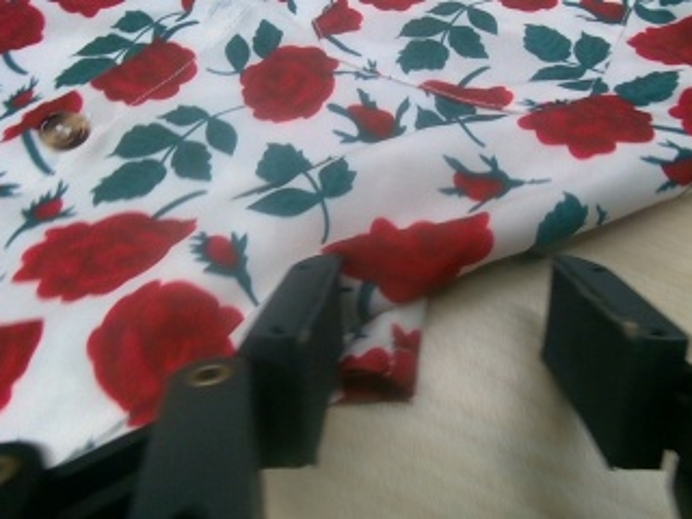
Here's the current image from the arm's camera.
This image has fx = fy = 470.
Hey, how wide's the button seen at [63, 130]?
To fit around the button seen at [63, 130], the fingers should spread 1.5 cm.
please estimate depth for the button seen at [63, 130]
Relative to the camera, the button seen at [63, 130] sits at a depth of 14.4 cm.
